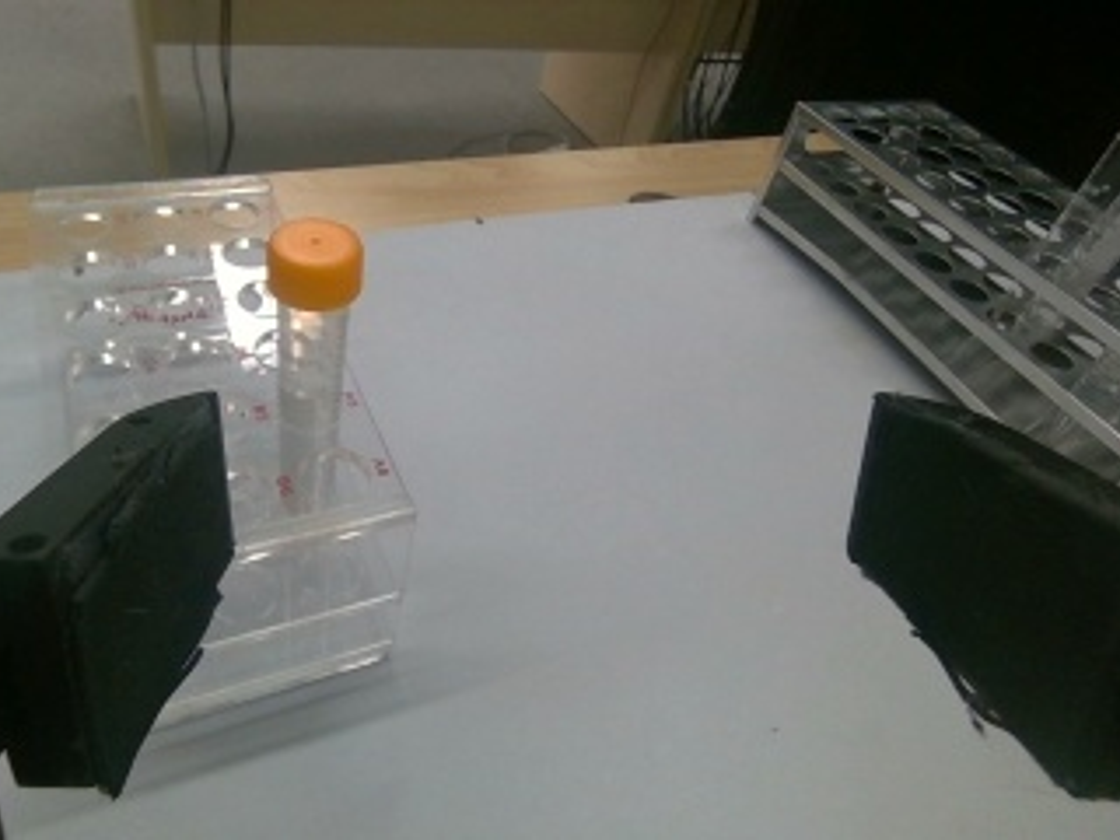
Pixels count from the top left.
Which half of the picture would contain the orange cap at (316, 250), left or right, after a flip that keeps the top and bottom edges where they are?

right

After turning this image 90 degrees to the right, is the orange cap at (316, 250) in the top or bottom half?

top

